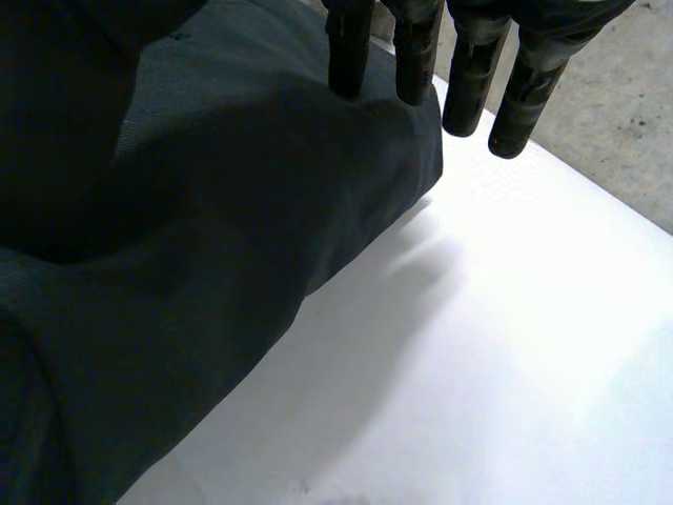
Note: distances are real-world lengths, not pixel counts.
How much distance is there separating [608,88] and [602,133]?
4.9cm

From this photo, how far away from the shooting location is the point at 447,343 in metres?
0.182

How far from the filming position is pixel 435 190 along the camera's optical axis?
0.289 meters

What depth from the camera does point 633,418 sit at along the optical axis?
0.642ft

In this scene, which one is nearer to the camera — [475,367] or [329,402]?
[329,402]

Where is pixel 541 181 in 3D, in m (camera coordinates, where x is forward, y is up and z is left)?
(0.408, 0.067, -0.206)

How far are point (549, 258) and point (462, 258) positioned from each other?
8.9 cm

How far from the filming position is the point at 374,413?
0.143 metres

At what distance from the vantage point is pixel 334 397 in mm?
142

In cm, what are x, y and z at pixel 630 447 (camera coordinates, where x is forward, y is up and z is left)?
(18.1, -8.7, -13.1)

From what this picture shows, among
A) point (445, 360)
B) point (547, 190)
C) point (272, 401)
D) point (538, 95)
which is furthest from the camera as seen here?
point (547, 190)

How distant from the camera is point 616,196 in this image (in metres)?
0.492

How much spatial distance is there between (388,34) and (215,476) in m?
0.617

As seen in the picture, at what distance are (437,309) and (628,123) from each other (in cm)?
42.6

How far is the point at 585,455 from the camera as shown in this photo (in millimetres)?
167

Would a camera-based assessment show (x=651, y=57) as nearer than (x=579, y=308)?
No

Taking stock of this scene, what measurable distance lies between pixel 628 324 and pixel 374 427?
213mm

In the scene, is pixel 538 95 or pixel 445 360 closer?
pixel 538 95

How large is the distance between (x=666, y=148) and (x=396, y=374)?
1.561ft

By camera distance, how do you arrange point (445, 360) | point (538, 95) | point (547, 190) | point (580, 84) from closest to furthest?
1. point (538, 95)
2. point (445, 360)
3. point (547, 190)
4. point (580, 84)

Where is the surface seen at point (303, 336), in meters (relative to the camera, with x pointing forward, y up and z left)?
(0.155, -0.033, 0.011)

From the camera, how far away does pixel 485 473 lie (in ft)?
0.469

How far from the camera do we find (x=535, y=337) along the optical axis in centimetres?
21.2
